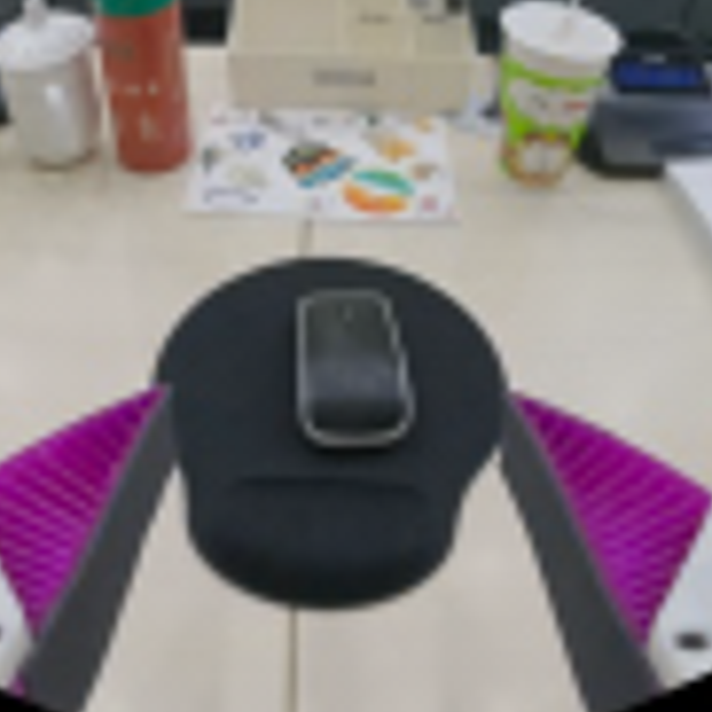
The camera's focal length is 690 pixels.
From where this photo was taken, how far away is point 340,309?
It's 17.0in away.
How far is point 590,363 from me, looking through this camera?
Maybe 17.1in.
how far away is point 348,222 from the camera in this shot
Its depth is about 19.8in.
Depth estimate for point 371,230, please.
Looks like 19.7in.
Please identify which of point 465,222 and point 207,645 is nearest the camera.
Point 207,645.
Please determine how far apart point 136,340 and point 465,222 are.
I get 10.1in.
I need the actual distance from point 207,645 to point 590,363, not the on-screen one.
Best guess: 11.3in.
